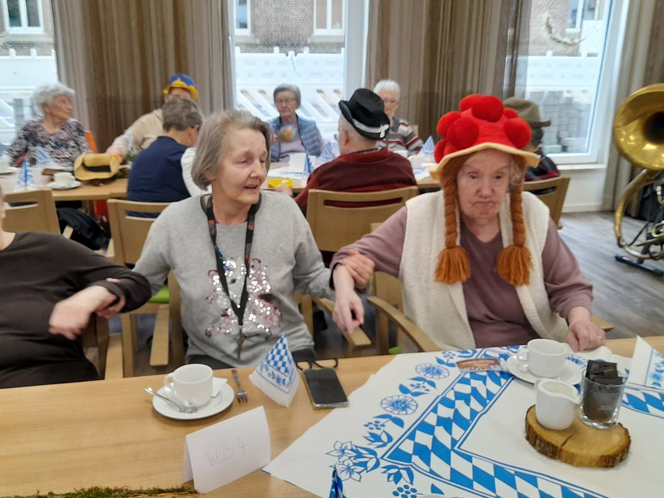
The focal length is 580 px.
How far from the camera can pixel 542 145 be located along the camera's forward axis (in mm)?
6212

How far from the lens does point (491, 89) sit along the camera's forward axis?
223 inches

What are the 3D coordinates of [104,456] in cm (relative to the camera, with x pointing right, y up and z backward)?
(-42, -38, -105)

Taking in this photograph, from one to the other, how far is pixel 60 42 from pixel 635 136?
454 cm

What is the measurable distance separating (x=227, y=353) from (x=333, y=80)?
4.43 meters

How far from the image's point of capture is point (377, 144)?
3.02 metres

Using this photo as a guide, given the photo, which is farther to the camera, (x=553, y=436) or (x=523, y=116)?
(x=523, y=116)

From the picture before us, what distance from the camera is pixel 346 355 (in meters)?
2.81

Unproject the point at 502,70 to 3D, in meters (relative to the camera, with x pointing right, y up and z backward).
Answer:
(1.62, 1.69, -5.64)

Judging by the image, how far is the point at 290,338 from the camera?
185cm

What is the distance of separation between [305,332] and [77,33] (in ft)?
13.2

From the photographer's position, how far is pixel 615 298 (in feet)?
13.1

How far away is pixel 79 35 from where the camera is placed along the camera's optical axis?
4.69m

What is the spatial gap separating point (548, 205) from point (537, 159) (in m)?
1.50

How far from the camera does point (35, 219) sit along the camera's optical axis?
2.62 m

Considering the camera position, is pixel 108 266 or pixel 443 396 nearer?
pixel 443 396

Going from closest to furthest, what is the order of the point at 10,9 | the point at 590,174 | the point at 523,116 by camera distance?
the point at 523,116, the point at 10,9, the point at 590,174

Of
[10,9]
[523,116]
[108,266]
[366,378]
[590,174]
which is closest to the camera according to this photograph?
[366,378]

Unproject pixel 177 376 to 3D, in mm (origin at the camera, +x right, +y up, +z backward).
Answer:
(-330, -273, -1221)

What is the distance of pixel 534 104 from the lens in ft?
11.4

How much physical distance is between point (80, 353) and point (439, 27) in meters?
4.66

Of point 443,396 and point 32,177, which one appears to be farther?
point 32,177

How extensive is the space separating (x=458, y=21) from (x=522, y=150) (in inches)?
160
